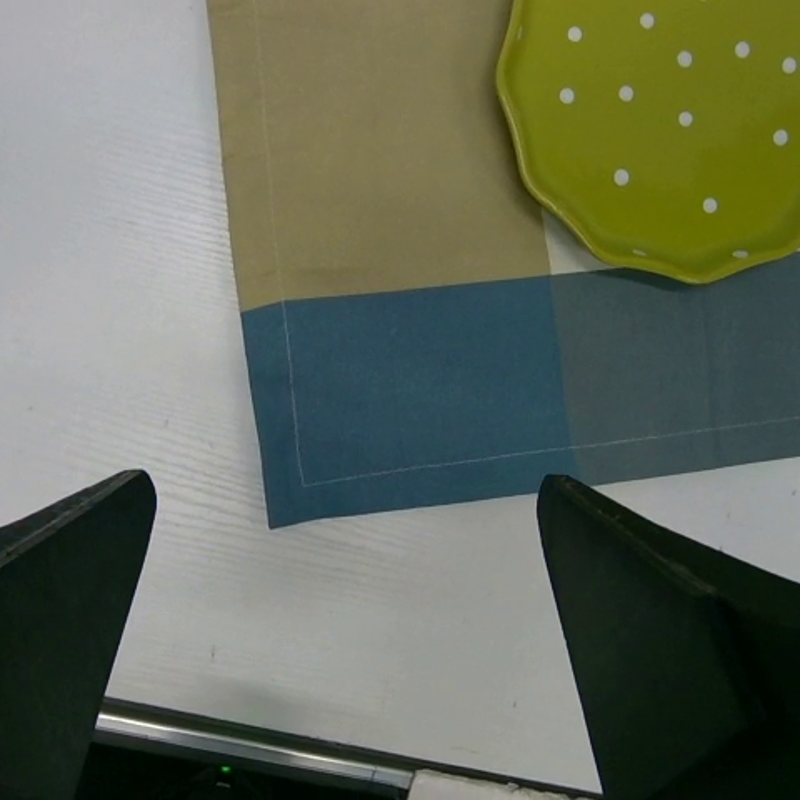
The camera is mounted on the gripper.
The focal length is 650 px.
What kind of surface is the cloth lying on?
A white tabletop
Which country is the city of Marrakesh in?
Marrakesh is in Morocco.
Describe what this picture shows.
A polka-dot dish with a wavy rim sits on a colour-blocked cloth on a white surface, with two dark gripper fingers reaching in from the lower corners.
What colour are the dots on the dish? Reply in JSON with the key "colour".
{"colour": "white"}
What's the approach distance from the fingertips to the plate @ (694, 125)?
Around 0.230 metres forward.
